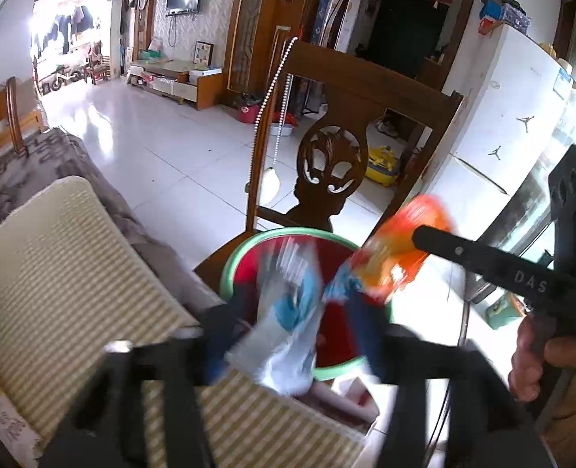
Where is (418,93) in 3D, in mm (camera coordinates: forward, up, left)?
(374, 278, -259)

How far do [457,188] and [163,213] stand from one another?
169.7cm

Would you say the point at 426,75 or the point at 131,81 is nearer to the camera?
the point at 426,75

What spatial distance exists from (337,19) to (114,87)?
11.264 ft

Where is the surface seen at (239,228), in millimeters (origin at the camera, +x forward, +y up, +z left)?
(1282, 28, 257)

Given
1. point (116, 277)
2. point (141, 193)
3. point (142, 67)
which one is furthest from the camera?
point (142, 67)

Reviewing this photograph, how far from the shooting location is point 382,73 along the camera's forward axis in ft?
1.262

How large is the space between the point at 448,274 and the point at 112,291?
1.682m

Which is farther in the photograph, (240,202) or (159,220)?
(240,202)

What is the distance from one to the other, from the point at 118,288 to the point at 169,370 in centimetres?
19.1

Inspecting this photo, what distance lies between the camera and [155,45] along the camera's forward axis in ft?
7.839

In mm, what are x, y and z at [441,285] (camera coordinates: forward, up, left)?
(1257, -330, -940)

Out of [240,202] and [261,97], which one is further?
[261,97]

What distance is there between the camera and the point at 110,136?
1.681 m

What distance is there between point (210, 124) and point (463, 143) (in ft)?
6.618

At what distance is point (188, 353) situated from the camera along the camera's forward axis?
0.229ft

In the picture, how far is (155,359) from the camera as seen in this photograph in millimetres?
67

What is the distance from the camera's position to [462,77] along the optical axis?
1.109 meters

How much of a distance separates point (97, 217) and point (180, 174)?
1.392m

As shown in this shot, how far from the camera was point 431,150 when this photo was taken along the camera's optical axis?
427 mm

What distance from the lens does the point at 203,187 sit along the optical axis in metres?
1.440

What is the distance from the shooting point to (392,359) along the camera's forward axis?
0.229 ft

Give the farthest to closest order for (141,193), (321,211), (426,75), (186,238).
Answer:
(426,75)
(141,193)
(186,238)
(321,211)
